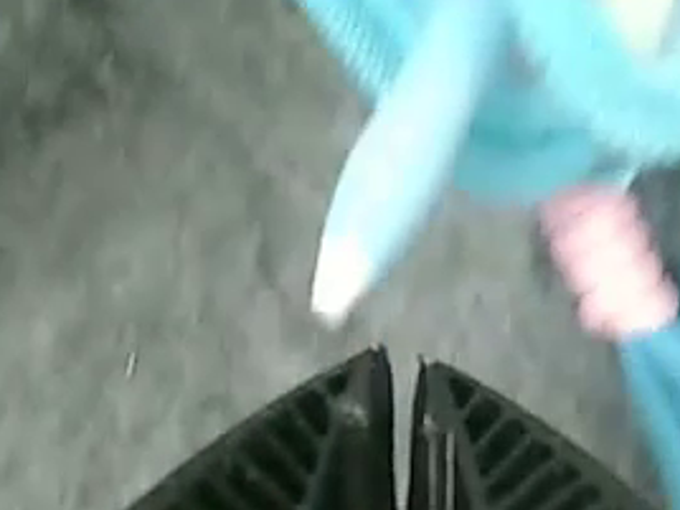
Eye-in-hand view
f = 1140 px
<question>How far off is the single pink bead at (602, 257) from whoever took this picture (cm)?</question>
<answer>about 21.1 cm</answer>
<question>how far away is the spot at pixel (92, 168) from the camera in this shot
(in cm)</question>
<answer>about 21.5 cm</answer>
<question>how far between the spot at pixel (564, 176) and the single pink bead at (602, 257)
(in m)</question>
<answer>about 0.022 m</answer>
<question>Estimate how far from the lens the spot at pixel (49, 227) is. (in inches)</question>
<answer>about 8.5 in</answer>
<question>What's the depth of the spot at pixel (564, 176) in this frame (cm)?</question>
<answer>about 19.7 cm</answer>
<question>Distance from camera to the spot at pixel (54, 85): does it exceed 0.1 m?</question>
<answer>yes</answer>
